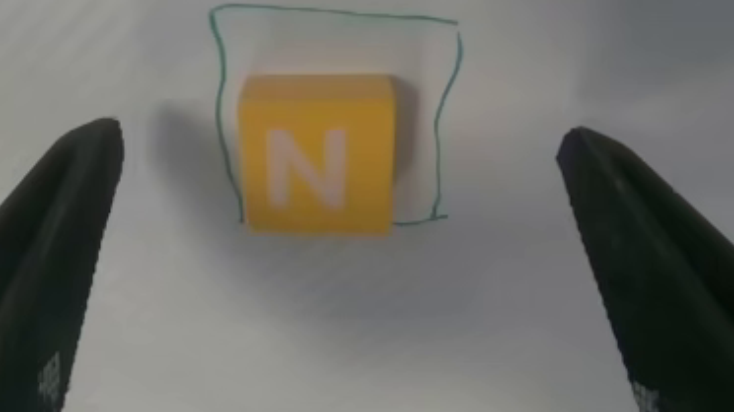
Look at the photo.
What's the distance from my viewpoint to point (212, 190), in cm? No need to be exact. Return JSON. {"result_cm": 14}
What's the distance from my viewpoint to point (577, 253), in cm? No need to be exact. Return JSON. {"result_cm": 16}
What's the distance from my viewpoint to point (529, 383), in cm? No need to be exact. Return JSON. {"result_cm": 18}
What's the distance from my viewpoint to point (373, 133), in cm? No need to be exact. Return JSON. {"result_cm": 12}
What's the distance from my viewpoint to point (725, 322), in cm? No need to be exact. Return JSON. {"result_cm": 9}
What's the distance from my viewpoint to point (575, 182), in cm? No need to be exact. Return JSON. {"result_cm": 13}
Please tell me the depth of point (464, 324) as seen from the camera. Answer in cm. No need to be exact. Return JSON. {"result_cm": 16}
